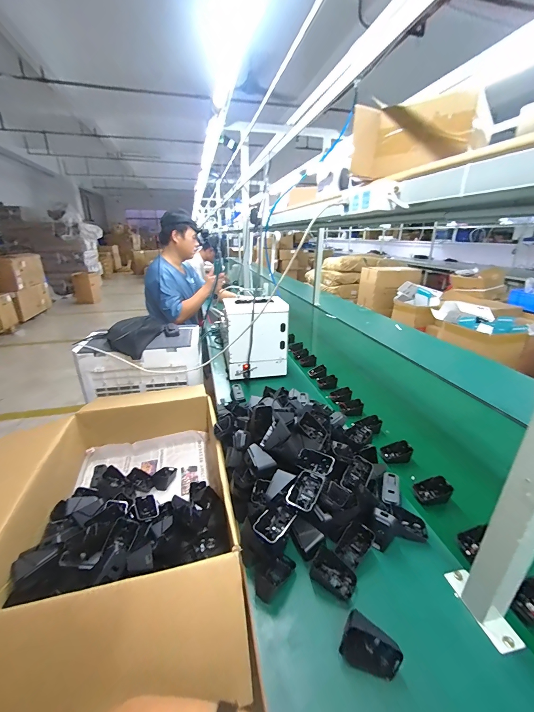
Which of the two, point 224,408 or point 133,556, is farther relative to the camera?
point 224,408

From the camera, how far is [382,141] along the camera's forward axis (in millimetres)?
621

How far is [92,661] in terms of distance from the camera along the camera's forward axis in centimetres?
34.9

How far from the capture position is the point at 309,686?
0.355 meters

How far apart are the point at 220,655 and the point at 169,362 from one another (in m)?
0.844

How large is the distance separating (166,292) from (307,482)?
1358 millimetres

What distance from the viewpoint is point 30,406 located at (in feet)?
6.808

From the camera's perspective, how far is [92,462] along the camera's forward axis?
32.47 inches

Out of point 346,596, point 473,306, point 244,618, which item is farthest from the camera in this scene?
point 473,306

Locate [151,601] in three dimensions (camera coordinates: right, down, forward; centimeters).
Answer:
(-15.3, 32.5, 39.8)

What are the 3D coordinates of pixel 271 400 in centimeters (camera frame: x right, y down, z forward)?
(1.1, 11.5, 76.8)

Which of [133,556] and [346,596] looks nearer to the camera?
[346,596]

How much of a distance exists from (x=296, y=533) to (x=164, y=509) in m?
0.344

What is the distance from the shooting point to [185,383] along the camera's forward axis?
113.5 cm

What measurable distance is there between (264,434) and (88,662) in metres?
0.405

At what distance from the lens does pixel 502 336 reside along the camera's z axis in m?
1.983

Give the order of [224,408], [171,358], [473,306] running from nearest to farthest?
[224,408] → [171,358] → [473,306]

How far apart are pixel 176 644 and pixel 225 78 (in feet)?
5.986

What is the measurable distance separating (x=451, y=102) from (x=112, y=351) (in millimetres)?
1069

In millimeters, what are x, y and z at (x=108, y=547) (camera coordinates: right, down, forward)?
(-273, 331, 518)

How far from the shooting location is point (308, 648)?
39.4 centimetres

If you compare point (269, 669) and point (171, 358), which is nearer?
point (269, 669)

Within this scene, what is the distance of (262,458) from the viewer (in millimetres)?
583
